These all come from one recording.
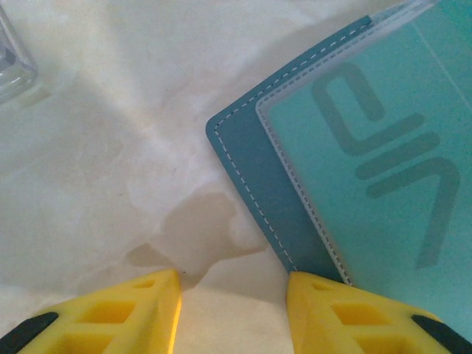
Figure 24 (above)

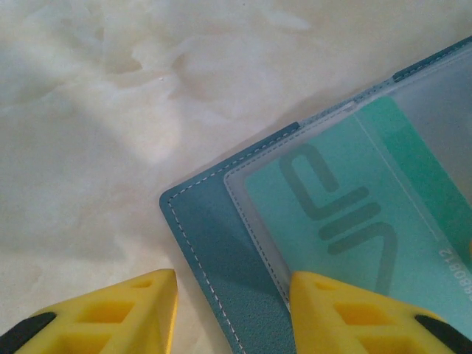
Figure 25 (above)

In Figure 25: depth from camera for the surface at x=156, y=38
11.6 centimetres
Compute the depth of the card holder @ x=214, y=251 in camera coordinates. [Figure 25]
10.3 centimetres
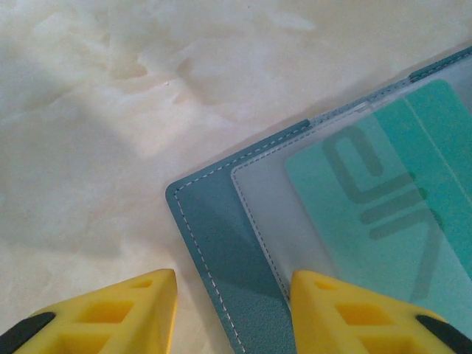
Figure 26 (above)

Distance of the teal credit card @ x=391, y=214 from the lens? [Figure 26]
10.2 centimetres
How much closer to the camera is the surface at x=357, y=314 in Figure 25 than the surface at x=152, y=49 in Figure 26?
4.5 centimetres
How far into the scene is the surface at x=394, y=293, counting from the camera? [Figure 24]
8.3 centimetres
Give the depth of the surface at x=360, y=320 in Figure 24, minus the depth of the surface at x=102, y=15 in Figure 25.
-4.6 centimetres
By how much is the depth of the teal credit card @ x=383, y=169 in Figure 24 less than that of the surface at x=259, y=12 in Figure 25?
3.6 centimetres
